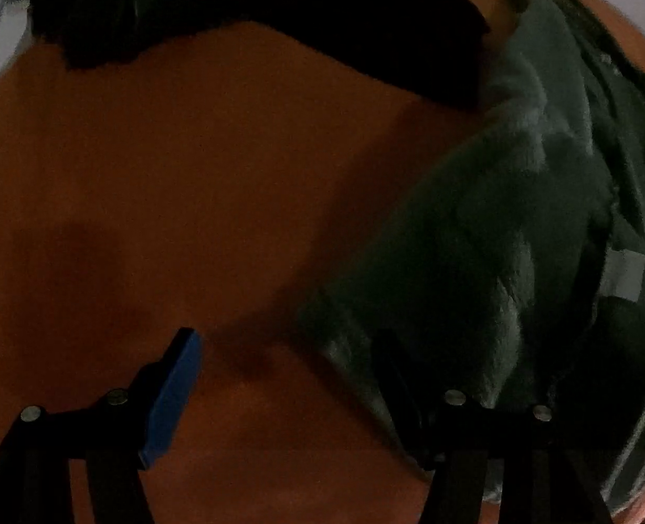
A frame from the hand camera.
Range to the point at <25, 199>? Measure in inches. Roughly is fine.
7 inches
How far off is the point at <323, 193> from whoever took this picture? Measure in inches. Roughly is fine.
8 inches
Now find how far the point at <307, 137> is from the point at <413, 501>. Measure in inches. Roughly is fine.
10 inches
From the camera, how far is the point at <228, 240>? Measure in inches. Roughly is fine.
7 inches
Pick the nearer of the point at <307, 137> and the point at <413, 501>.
the point at <413, 501>
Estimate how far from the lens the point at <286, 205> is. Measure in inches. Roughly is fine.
8 inches
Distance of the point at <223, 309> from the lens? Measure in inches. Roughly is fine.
7 inches
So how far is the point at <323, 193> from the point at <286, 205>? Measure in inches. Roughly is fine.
1 inch
